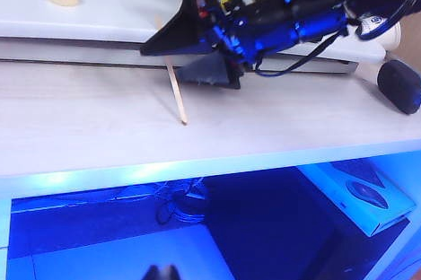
the stick at (176, 91) depth along approach from the fingertips: 0.360 m
